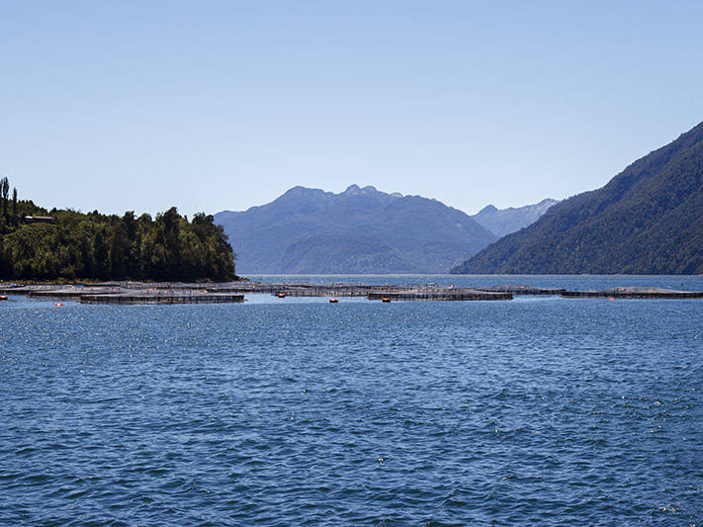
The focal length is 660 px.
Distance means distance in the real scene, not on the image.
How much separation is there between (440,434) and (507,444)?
12.4ft

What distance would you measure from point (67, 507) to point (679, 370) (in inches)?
2161

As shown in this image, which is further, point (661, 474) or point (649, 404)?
point (649, 404)

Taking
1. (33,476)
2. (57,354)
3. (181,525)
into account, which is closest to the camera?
(181,525)

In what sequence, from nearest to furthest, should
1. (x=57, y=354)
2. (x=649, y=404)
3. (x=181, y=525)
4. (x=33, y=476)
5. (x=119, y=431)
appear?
(x=181, y=525), (x=33, y=476), (x=119, y=431), (x=649, y=404), (x=57, y=354)

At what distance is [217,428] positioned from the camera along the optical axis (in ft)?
122

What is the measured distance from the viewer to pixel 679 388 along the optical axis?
51594mm

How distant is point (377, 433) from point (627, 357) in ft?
144

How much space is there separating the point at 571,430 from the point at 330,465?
15030 millimetres

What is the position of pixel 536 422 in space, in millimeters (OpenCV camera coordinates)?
(10865, 9391, 39322)

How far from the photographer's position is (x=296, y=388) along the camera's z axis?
166 feet

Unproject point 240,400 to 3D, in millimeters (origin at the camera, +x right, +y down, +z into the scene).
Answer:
(-7612, 9465, 45200)

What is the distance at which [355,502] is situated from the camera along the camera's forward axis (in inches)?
1000

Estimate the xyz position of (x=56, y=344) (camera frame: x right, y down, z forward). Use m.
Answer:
(-35.21, 9.73, 77.91)

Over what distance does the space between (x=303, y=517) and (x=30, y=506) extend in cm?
1031

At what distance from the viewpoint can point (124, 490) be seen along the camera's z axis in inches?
1036

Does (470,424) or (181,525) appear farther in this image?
(470,424)

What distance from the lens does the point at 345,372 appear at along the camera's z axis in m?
59.2

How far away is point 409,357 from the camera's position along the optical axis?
70055 mm

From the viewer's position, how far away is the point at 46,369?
193ft

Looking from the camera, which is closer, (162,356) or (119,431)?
(119,431)

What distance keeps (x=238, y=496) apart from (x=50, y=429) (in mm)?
15980

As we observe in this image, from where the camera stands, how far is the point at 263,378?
5531 centimetres
